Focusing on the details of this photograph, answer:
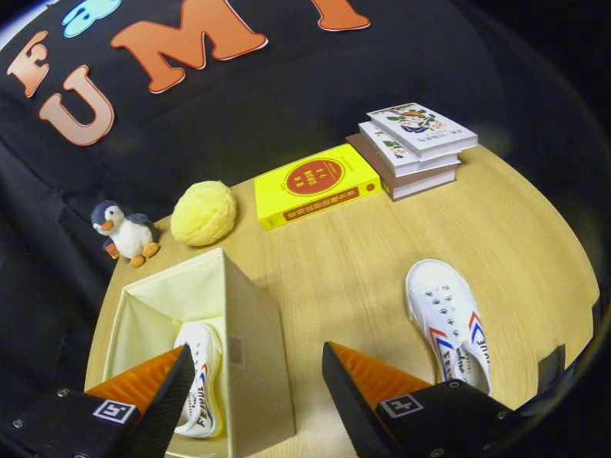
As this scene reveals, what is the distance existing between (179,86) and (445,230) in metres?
0.745

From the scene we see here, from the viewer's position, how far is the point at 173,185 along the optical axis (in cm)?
78.5

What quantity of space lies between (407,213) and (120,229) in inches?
27.04

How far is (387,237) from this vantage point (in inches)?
16.67

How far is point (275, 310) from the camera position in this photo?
360 mm

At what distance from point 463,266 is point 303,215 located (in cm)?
32.6

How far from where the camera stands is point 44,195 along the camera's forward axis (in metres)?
0.630

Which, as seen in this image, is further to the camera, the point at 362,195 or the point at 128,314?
the point at 362,195

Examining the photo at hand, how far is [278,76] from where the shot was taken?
22.44 inches

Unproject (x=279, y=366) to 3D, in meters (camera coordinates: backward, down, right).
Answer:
(-0.273, 0.196, -0.025)

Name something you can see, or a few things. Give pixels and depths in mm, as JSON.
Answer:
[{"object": "penguin plush toy", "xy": [126, 232], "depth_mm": 554}, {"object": "round light-wood tabletop", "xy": [370, 267], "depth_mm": 391}, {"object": "open storage box", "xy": [258, 344], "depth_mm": 246}, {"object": "yellow book", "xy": [317, 184], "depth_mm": 530}]

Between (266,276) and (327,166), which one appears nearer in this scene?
(266,276)

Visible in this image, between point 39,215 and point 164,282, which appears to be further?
point 39,215

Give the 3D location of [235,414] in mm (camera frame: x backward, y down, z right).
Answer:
(-140, 164, -45)

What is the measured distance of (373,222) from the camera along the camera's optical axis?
0.459 metres

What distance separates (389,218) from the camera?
17.79 inches

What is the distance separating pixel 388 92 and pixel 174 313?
2.740ft

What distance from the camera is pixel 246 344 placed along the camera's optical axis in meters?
0.219
